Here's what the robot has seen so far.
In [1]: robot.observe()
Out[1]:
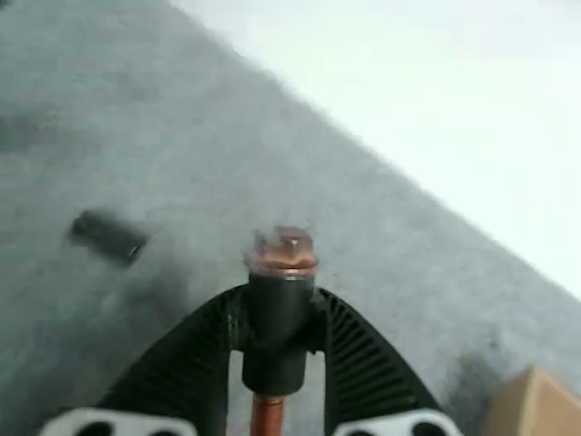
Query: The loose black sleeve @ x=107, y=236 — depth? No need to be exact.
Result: About 0.21 meters.
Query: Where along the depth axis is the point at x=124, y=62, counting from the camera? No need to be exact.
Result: It's 0.35 meters away.
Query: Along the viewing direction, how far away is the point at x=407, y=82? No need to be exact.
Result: Its depth is about 0.41 meters.
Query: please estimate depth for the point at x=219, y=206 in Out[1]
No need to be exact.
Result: The camera is 0.28 meters from the point at x=219, y=206 in Out[1].
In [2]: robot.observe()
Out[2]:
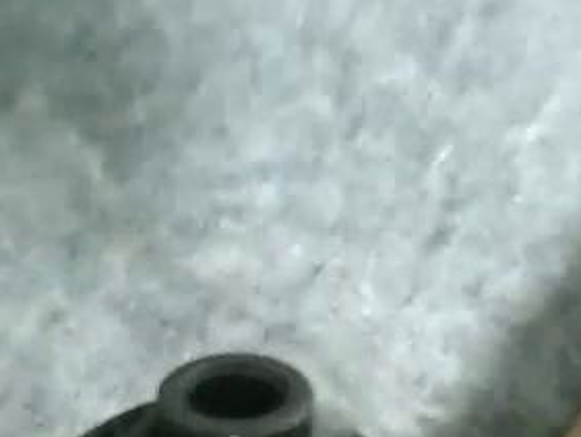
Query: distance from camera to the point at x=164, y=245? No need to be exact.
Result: The camera is 0.19 meters from the point at x=164, y=245.
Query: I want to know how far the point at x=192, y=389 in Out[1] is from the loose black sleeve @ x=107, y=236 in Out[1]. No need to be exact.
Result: Best guess: 0.15 meters.
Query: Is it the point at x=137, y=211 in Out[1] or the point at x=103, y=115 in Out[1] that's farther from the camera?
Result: The point at x=103, y=115 in Out[1] is the farther one.
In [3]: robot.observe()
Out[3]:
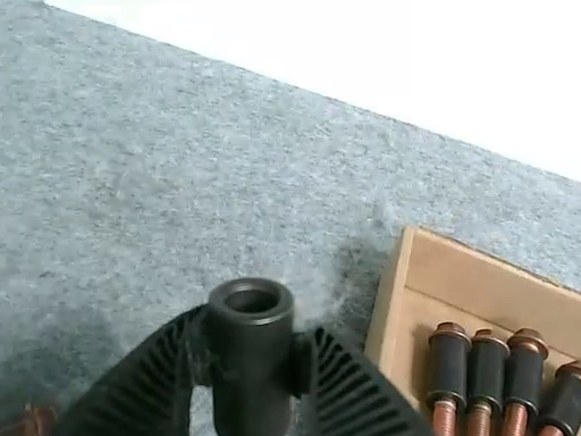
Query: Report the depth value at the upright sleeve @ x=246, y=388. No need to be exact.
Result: 0.12 meters from the camera.
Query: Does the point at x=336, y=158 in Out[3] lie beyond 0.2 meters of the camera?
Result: Yes.
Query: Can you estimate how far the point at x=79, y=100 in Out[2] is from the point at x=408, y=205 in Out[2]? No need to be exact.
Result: Roughly 0.07 meters.
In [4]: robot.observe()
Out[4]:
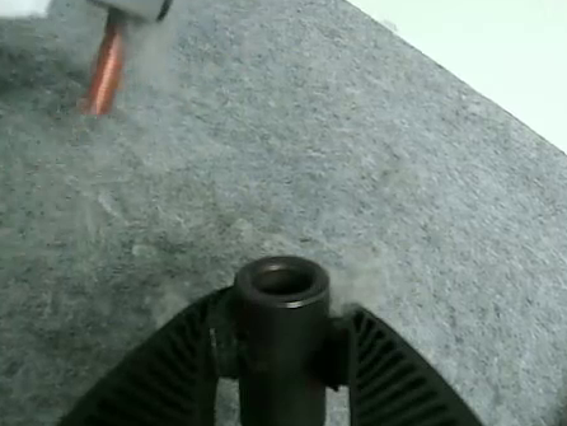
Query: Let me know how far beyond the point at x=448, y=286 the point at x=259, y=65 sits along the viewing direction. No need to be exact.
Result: by 0.08 meters
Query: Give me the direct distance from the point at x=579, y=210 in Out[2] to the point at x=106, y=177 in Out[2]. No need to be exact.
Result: roughly 0.10 meters
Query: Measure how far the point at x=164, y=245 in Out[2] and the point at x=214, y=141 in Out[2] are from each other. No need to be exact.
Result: I'd say 0.02 meters.
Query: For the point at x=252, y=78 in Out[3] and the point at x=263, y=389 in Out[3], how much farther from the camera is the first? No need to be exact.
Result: 0.31 meters, approximately.
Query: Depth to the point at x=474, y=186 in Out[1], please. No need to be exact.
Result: Roughly 0.41 meters.
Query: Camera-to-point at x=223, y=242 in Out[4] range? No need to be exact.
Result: Close to 0.25 meters.
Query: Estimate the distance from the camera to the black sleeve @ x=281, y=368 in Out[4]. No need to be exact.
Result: That's 0.12 meters.
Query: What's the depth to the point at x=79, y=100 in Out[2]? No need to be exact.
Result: Close to 0.19 meters.
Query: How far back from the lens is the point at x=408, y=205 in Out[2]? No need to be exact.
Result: About 0.20 meters.
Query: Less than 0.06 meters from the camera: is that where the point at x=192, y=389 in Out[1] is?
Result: No.
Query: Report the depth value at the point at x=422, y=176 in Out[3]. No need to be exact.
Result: 0.39 meters or so.
